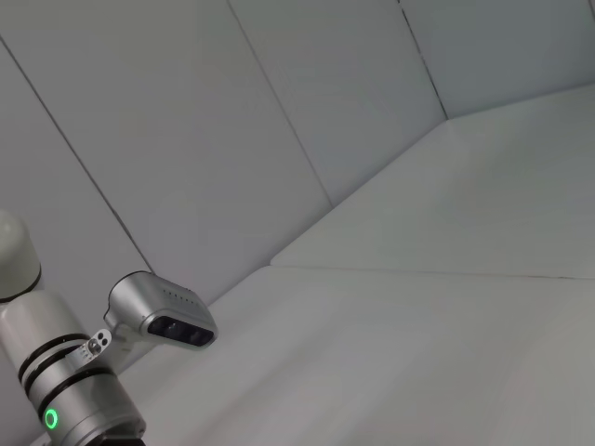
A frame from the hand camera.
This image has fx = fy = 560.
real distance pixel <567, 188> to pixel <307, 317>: 0.371 m.
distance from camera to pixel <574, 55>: 1.006 m.
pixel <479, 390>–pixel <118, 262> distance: 0.653 m.
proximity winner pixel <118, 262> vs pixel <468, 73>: Pixel <118, 262>.
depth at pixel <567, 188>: 0.711 m.
